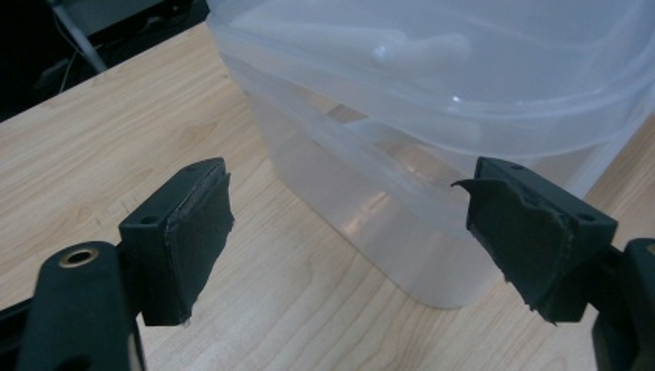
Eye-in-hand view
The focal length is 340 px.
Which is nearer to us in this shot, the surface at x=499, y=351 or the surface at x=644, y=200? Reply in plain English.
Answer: The surface at x=499, y=351 is the nearer one.
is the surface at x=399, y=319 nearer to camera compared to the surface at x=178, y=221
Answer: No.
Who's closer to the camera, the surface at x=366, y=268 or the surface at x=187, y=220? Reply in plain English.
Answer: Should be the surface at x=187, y=220.
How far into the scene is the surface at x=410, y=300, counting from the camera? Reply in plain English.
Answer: Its depth is about 0.191 meters.
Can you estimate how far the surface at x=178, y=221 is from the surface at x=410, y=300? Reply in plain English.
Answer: My estimate is 0.152 meters.
